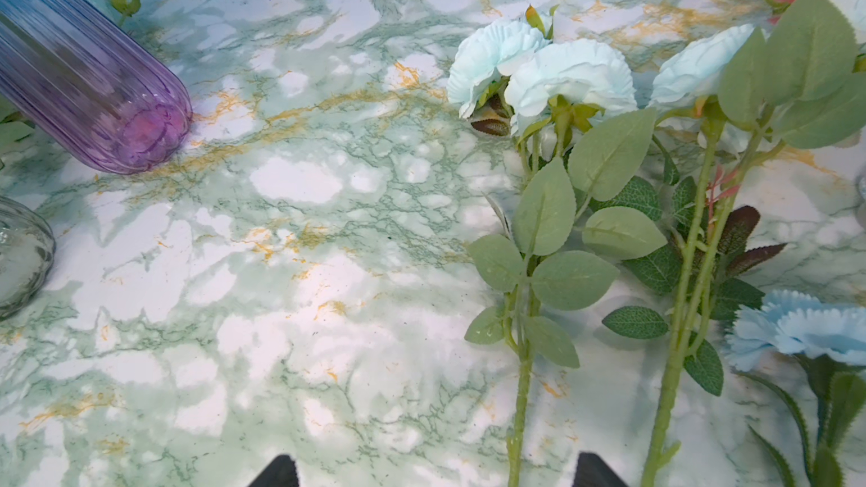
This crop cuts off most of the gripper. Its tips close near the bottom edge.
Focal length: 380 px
left or right for the blue bloom at 781,326
a: right b: left
a: right
left or right for the purple vase at 9,17
a: left b: right
a: left
What forward advance puts the fingertips level with the blue bloom at 781,326?
a: 151 millimetres b: 78 millimetres
b: 78 millimetres
Let me know the depth of the purple vase at 9,17.
a: 244 millimetres b: 344 millimetres
a: 244 millimetres
